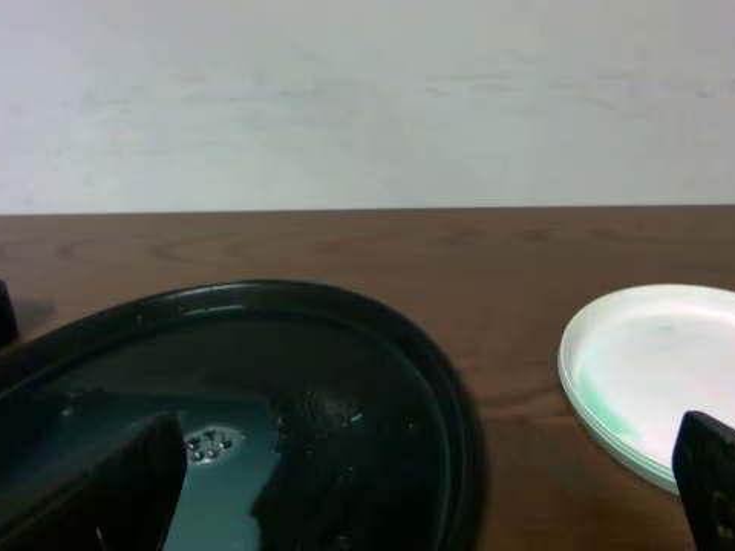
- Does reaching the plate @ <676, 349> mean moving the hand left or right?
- My answer: right.
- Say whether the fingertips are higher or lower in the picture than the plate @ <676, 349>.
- In the picture, the fingertips appear lower than the plate @ <676, 349>.
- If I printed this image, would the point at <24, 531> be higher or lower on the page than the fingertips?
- In the image, the point at <24, 531> appears lower than the fingertips.
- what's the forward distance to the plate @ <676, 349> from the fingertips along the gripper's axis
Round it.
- I'd say 23 cm.
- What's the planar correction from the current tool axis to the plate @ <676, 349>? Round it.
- Shift 18 cm to the right and 12 cm down.
